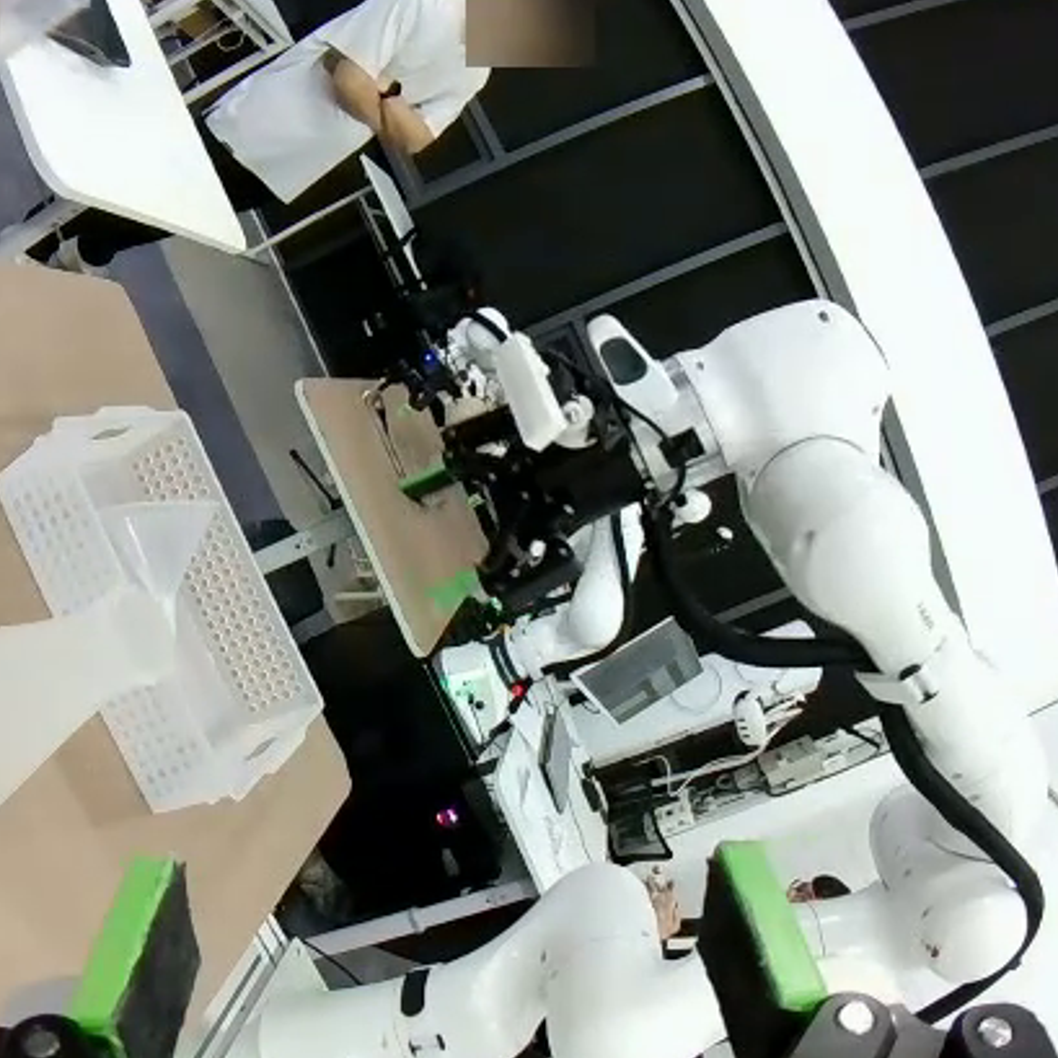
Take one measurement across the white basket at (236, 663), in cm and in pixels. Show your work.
Physical span ≈ 29.1 cm
Edge pixels: (73, 416), (250, 790)
Span in pixels = √((250 − 73)² + (790 − 416)²) = 414 px
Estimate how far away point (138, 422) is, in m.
0.709
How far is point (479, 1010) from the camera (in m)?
0.788
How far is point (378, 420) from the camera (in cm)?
218.2
